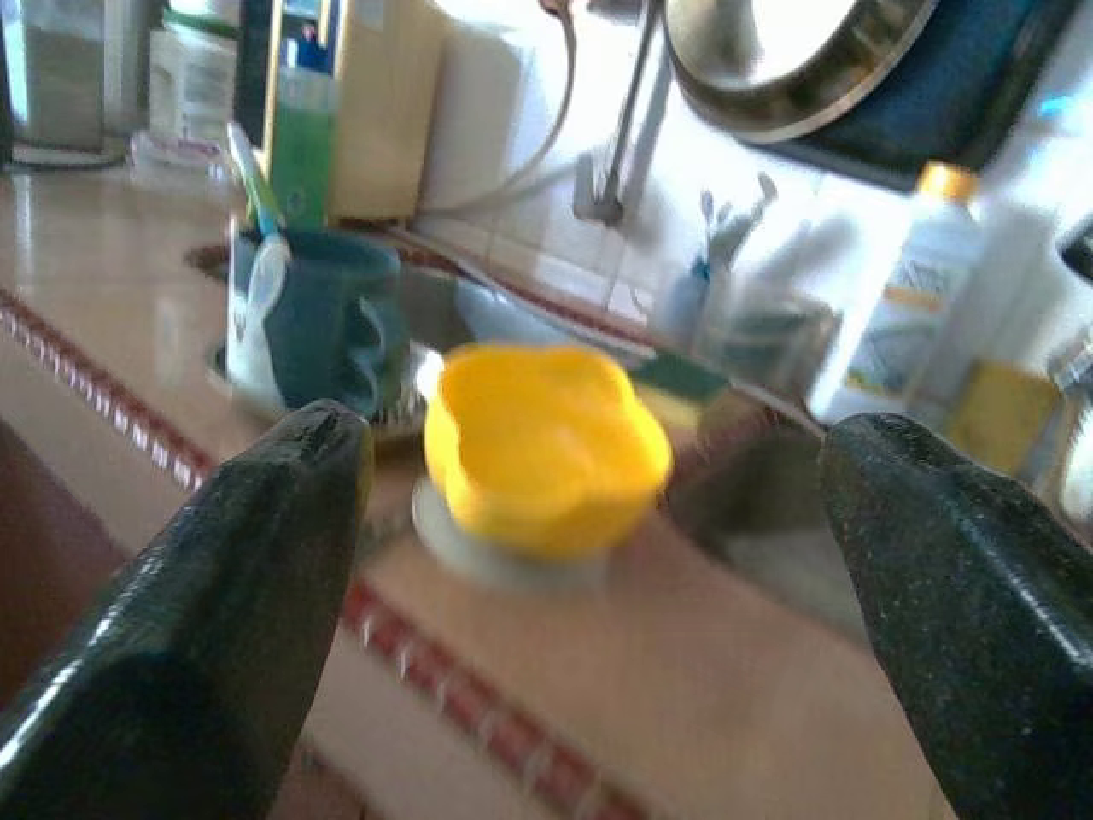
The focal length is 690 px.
gripper opening for the yellow bowl at (549, 460) (millimeters) = 101
distance from the white detergent bottle at (943, 246) to the steel bowl at (772, 69) (millimeters) = 208
distance camera to the white detergent bottle (millimeters) = 528
the yellow bowl at (549, 460) z distance from camera (millimeters) = 315
